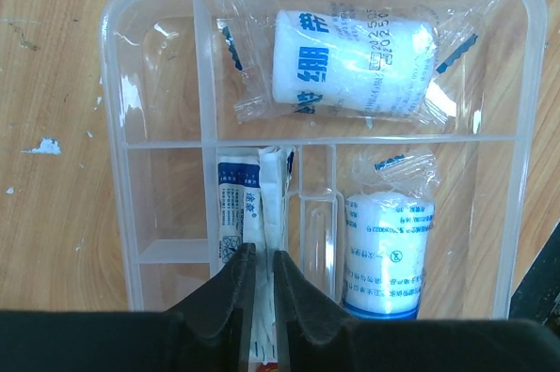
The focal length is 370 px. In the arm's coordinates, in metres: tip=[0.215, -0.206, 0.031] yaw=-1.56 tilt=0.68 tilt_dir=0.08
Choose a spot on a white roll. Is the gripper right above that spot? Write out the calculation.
White roll: pixel (368, 65)
Going straight down, the gripper lands at: (262, 254)
Gap right in the picture ~ 0.034 m
Gap up in the picture ~ 0.071 m
Picture right, in the arm's axes = (cos(yaw), sin(yaw)) = (cos(-1.56), sin(-1.56)) = (0.011, -1.000)
Picture up, in the arm's axes = (-sin(yaw), cos(yaw)) = (1.000, 0.011)
Move = gap right * picture right + gap up * picture up = 0.034 * (0.011, -1.000) + 0.071 * (1.000, 0.011) = (0.071, -0.033) m
Goal = tip + move = (0.215, -0.206) + (0.071, -0.033) = (0.286, -0.239) m
Length of the move = sqrt(0.071**2 + (-0.033)**2) = 0.078 m
Lined up (within 0.02 m)? 0.078 >= 0.02, so no
